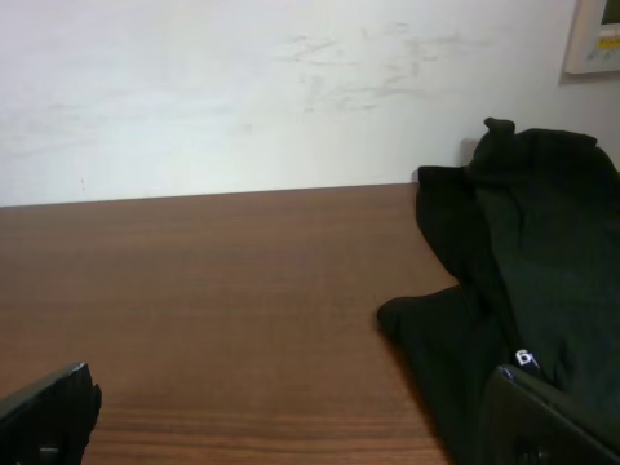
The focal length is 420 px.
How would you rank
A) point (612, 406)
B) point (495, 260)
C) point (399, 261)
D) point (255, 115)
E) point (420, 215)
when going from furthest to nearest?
point (255, 115) > point (420, 215) > point (399, 261) > point (495, 260) > point (612, 406)

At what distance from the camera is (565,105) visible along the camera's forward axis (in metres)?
0.574

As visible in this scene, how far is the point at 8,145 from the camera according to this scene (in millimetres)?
587

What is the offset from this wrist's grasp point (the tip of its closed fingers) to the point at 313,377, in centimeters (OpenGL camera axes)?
(0.7, -7.5, -22.0)

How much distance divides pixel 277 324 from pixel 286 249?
0.125 m

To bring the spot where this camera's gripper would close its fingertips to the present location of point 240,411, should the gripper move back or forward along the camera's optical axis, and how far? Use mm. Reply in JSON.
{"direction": "forward", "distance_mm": 197}

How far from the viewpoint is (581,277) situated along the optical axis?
0.374 m

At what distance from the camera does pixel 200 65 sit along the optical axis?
53.8 centimetres

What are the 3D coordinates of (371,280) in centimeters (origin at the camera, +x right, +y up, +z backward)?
(6.0, -4.8, -41.6)

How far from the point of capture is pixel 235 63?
1.767ft

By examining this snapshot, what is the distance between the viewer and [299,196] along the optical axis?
1.959 ft

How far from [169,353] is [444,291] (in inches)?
9.84

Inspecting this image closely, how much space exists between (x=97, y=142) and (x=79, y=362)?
1.188 feet

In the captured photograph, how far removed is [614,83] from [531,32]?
0.449ft

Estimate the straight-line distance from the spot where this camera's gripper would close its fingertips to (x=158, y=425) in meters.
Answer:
0.236

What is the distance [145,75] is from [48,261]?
26.7cm

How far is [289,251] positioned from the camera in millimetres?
473

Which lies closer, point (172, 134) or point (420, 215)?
point (420, 215)

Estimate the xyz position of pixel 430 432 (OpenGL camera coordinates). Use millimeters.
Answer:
(77, -128, -273)

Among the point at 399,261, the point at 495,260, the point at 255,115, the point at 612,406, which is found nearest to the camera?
the point at 612,406

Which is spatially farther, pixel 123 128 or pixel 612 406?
pixel 123 128

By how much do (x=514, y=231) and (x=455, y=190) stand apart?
0.386ft

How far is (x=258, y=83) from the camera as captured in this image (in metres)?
0.551

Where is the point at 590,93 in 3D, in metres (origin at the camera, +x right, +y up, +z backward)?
(0.370, 0.183, -0.567)

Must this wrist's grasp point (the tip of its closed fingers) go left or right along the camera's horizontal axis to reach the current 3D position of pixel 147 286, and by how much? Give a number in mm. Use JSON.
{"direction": "left", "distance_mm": 164}

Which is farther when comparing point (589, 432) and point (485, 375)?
point (485, 375)

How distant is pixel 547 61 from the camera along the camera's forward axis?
0.545 metres
